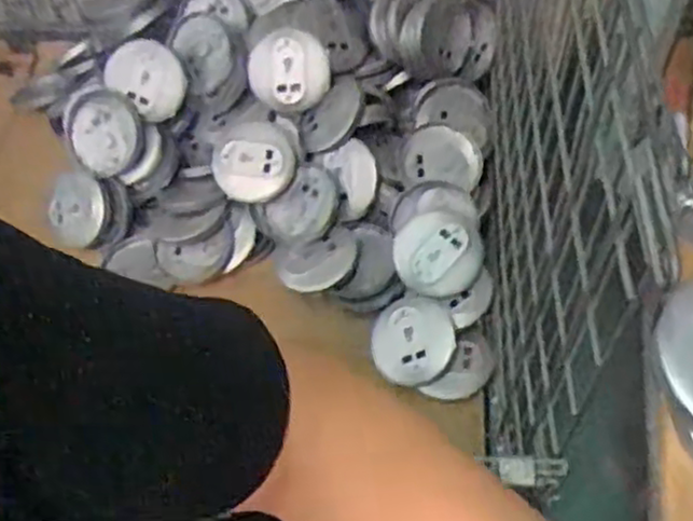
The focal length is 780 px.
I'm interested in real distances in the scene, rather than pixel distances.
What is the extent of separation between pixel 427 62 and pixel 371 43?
0.10 meters

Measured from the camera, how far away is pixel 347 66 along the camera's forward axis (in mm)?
1208

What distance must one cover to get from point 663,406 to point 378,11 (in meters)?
0.94

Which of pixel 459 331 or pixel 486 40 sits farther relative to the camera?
pixel 486 40

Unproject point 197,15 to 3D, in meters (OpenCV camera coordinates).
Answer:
(-0.227, -0.373, 1.189)

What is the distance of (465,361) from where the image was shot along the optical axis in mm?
1114

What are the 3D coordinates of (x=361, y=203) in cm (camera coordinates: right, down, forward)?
(2.3, -8.5, 116.5)

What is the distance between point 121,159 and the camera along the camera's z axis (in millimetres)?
1173

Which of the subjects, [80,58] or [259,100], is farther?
[80,58]

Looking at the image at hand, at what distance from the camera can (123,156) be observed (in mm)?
1168

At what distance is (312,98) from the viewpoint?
1.22m

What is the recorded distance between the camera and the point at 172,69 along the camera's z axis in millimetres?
1154

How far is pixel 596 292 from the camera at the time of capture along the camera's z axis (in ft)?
1.96

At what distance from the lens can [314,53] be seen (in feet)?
3.79

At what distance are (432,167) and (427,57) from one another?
20.2cm

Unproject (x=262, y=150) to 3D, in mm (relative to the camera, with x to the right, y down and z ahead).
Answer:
(-125, -164, 1161)

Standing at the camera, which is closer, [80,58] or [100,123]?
[100,123]

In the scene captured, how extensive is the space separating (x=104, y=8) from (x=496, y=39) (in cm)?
62.9

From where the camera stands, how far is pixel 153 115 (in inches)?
46.82

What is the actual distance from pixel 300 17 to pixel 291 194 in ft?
0.84

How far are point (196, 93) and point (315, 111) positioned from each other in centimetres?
18.2
